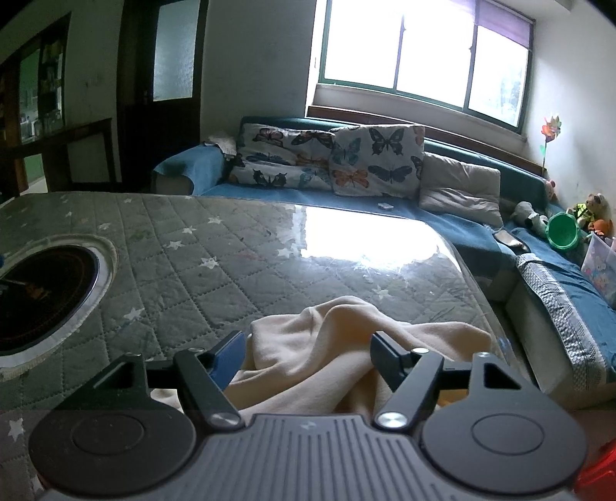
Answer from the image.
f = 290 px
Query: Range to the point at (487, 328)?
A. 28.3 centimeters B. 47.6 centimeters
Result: A
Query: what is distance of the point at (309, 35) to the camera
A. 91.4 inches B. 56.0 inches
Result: B
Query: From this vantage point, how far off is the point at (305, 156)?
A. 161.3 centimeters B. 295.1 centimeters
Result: A
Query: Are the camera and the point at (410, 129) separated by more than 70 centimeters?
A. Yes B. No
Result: A
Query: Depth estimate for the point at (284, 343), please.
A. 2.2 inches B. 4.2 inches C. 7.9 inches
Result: C
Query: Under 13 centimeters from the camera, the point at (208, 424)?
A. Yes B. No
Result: A
